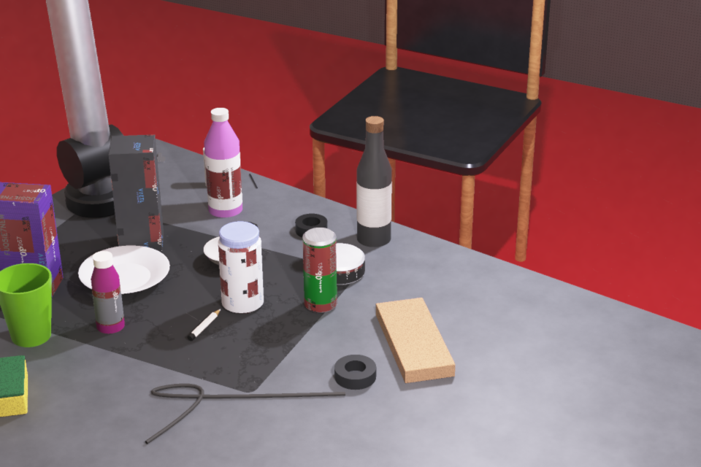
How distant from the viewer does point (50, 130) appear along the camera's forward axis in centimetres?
407.2

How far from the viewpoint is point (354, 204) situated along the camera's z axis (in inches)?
144.23

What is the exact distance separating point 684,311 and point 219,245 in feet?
5.029

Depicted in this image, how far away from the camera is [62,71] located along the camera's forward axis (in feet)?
7.498

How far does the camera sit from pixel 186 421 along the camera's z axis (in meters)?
1.885

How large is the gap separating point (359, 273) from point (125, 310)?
0.389 m

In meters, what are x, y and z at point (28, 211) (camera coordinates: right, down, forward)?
(-0.508, -0.035, 2.079)

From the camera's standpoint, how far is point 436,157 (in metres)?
2.911

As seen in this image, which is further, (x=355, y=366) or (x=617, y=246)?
(x=617, y=246)

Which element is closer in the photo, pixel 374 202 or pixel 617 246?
pixel 374 202

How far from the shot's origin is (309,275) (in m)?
2.083

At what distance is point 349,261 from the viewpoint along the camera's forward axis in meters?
2.188

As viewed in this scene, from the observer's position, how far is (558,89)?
4.317m

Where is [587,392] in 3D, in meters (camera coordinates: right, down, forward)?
(0.349, 0.234, 1.940)

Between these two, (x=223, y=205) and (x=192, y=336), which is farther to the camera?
(x=223, y=205)

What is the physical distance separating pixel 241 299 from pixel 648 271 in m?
1.573

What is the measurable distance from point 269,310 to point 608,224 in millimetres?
1667
